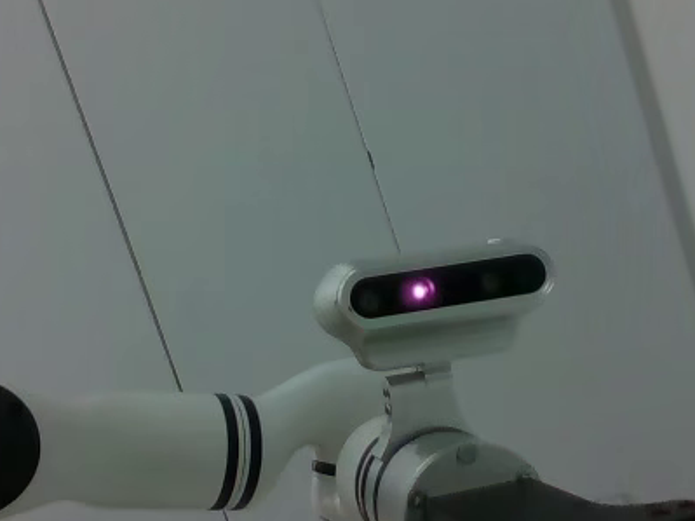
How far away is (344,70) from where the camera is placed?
154.4 centimetres

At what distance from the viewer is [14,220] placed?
1.61 meters

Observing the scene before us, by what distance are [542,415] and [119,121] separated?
30.27 inches

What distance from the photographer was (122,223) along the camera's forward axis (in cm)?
159.7

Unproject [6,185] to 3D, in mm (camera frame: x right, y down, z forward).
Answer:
(-515, -112, 1606)

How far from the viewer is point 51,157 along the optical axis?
1.60 meters

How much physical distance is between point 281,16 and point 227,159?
0.22 m

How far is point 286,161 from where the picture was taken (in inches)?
61.83

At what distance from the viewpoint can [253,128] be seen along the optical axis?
157.0 centimetres

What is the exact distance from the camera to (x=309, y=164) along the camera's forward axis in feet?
5.14

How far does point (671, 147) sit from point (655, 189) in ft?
0.32

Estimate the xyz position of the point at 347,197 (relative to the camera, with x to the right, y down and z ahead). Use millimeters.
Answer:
(0, -93, 1565)

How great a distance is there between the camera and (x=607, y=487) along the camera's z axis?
5.139ft

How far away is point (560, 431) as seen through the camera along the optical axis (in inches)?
61.60

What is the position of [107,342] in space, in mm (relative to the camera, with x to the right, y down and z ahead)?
(-369, 126, 1618)

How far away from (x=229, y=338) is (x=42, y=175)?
1.221ft

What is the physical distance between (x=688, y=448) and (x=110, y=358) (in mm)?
879

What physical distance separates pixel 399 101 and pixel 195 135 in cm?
30.7
